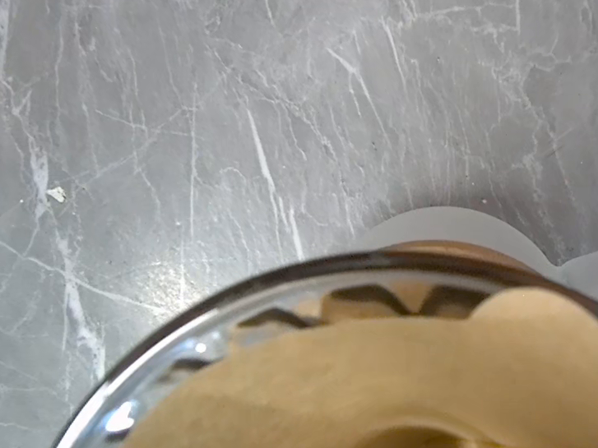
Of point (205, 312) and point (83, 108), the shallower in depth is point (205, 312).
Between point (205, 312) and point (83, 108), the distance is 22 cm.
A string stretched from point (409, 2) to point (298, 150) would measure 7 cm.
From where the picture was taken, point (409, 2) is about 22 cm away.
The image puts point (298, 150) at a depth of 24 cm.
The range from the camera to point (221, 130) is 25 cm.
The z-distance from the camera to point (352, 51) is 23 cm.
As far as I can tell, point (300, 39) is 24 cm from the camera.
